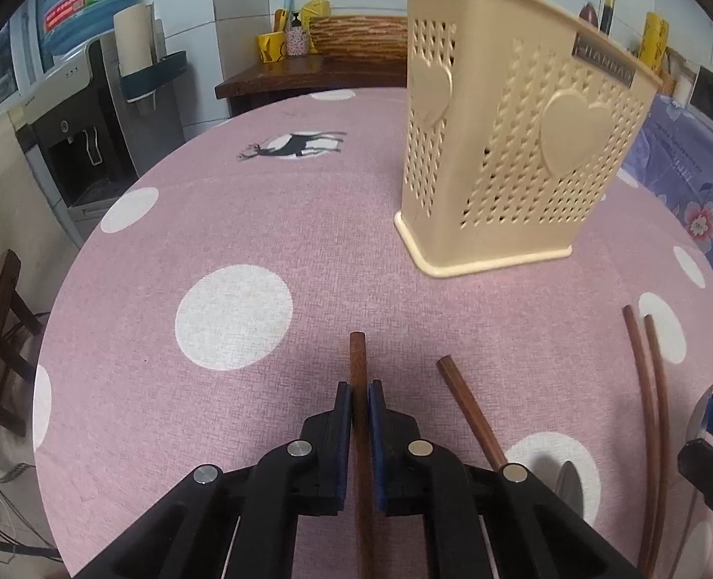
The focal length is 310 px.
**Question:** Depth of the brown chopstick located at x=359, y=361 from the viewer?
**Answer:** 13.4 cm

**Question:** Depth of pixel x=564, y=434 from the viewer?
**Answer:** 11.2 cm

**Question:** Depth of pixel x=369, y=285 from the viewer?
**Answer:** 16.8 cm

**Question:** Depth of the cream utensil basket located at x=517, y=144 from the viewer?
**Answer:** 10.7 cm

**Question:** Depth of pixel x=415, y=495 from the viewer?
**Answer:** 6.1 cm

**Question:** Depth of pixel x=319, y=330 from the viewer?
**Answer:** 15.0 cm

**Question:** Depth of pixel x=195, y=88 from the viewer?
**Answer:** 60.4 cm

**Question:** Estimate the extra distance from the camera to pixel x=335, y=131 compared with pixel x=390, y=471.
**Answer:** 23.5 cm

